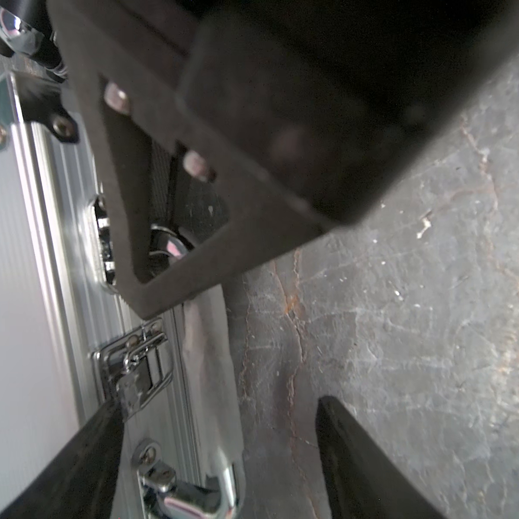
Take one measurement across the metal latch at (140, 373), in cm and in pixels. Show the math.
True size ~ 2.6 cm
Opposite edges: (120, 338), (154, 396)
Apparent size = sqrt((154 - 120)**2 + (396 - 338)**2) = 67 px
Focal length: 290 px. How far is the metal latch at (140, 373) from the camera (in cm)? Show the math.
Depth = focal length * true size / apparent size = 290 * 2.6 / 67 = 11.3 cm
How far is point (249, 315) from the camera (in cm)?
15.7
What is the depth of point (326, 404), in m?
0.088
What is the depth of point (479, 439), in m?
0.115
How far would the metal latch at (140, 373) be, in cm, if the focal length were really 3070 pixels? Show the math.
Depth = focal length * true size / apparent size = 3070 * 2.6 / 67 = 119.1 cm
